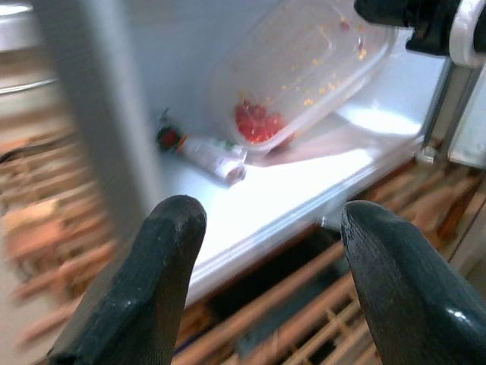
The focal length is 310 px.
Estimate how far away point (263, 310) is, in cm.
25.8
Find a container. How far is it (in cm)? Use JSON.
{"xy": [311, 53], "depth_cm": 47.9}
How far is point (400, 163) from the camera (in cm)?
42.0
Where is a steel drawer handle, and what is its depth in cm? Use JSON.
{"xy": [7, 89], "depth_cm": 46.5}
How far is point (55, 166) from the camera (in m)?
0.420
